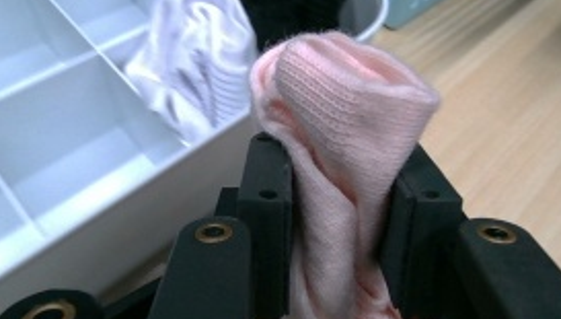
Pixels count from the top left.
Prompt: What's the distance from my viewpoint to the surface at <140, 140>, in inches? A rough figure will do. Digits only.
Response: 9

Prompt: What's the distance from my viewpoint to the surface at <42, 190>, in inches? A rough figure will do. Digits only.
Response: 9

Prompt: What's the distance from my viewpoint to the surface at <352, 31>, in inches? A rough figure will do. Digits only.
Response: 9

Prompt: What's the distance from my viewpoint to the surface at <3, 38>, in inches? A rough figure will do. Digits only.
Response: 10

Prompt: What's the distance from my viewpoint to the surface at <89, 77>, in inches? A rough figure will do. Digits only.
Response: 8

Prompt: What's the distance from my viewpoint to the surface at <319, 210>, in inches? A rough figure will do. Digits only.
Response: 4

